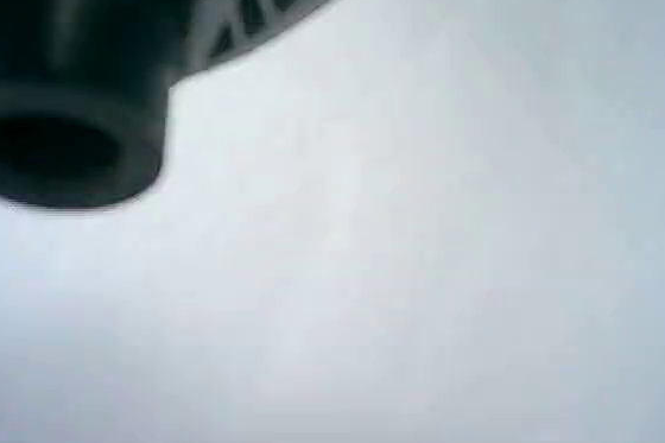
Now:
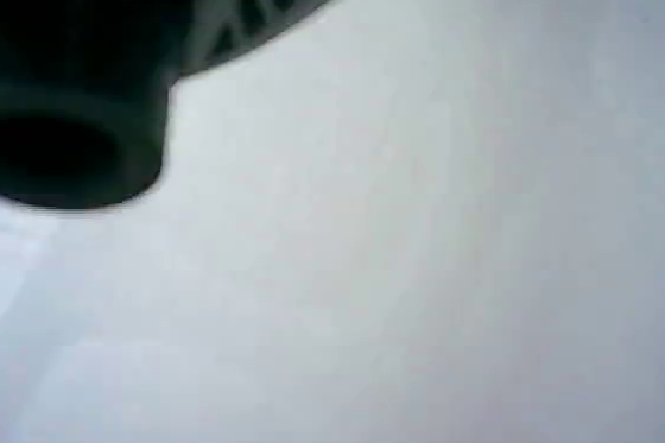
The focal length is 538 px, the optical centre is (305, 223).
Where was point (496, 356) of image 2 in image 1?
[623, 422]
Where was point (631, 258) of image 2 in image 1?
out of view
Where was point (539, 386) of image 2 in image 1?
out of view
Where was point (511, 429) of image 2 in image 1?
out of view
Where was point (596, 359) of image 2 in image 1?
out of view
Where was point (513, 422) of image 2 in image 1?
out of view
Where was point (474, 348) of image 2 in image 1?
[599, 410]
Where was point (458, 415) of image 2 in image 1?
out of view
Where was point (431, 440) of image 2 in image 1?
out of view
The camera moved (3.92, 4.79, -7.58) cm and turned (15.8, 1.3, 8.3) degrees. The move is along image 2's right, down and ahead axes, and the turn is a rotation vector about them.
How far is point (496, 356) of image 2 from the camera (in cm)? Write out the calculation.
In image 1: (623, 422)
Lens distortion: small
Corrected for the turn = (623, 422) rotated by (-15.8, -1.3, -8.3) degrees = (691, 552)
Disparity in y = 552 − 356 = 196 px
Pixels from centre = 552 − 223 = 329 px
Depth = (focal length × move down − pixels from centre × move ahead) / disparity = (538 × 4.79 − 329 × (-7.58)) / 196 = (2577.02 − (-2493.82)) / 196 = 5070.84 / 196 = 25.9 cm
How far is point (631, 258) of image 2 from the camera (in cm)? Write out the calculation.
In image 1: out of view, so can't triangulate
Estimated depth ≈ 25.3 cm
